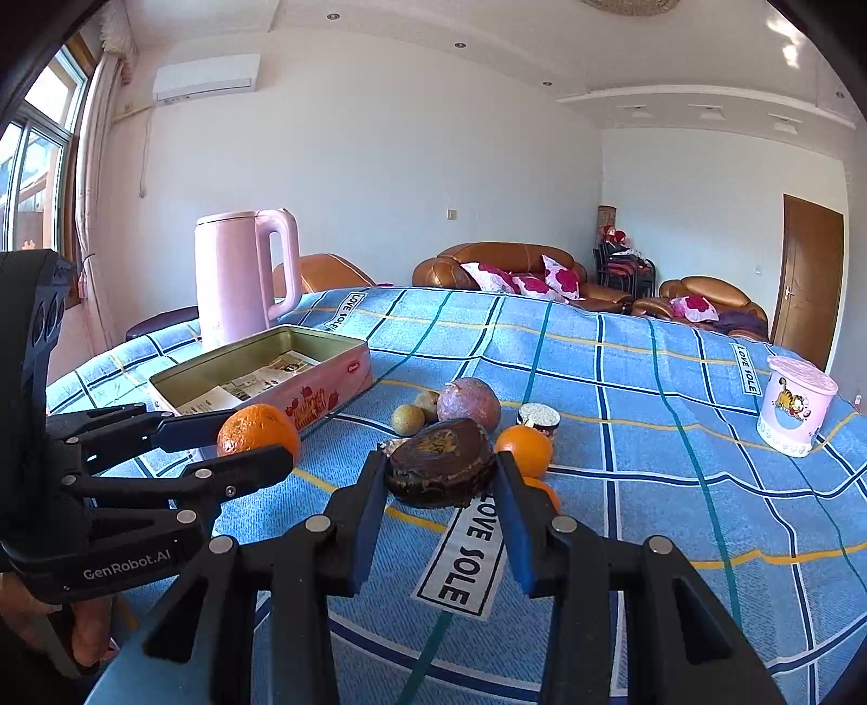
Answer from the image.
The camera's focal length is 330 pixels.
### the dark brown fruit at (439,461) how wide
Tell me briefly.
Something like 3.7 centimeters.

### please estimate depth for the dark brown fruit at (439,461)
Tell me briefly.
10.6 centimeters.

